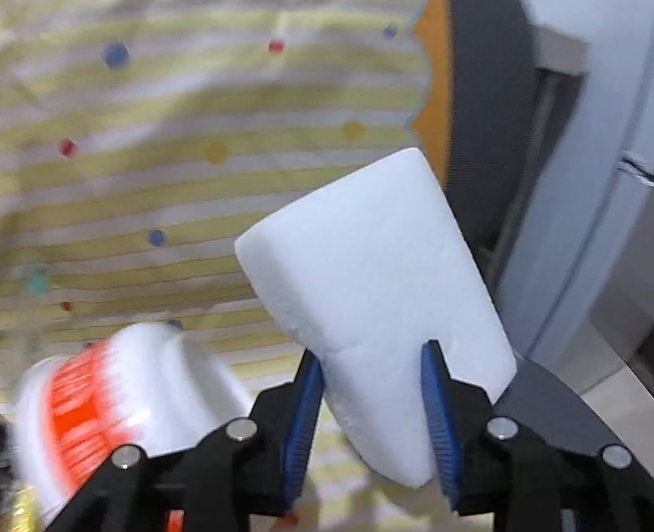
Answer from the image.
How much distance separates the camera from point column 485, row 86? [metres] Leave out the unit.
0.250
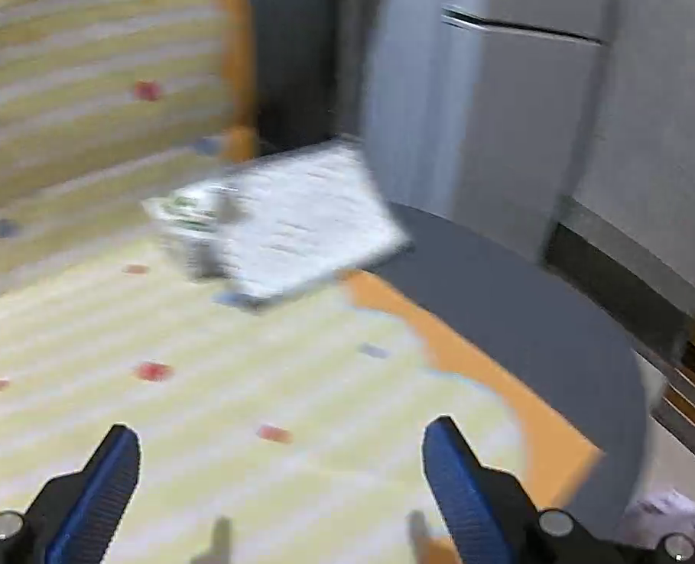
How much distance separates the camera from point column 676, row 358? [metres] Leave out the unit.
0.933
